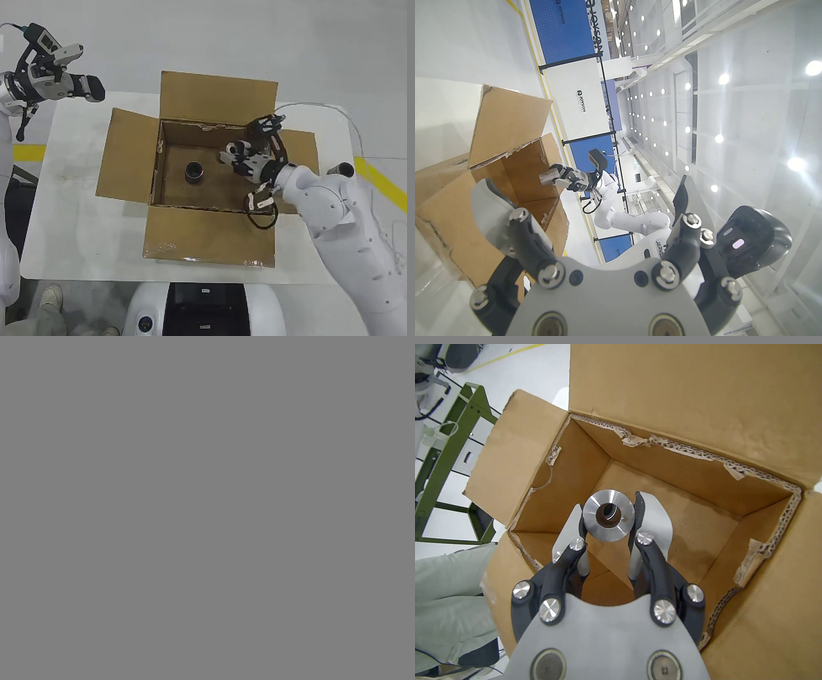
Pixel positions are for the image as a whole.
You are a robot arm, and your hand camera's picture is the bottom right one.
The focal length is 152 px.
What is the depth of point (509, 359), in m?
2.520
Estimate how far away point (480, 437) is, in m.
1.305
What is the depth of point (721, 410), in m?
0.118
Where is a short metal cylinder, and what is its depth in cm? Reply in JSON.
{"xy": [621, 522], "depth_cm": 10.1}
